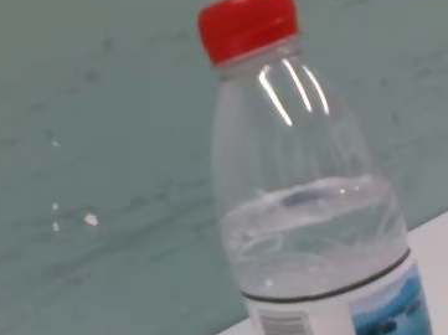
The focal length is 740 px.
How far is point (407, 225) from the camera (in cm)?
68.3
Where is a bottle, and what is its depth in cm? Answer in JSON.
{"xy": [312, 221], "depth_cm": 25.0}
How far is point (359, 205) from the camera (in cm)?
25.2
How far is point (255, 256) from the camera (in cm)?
26.1
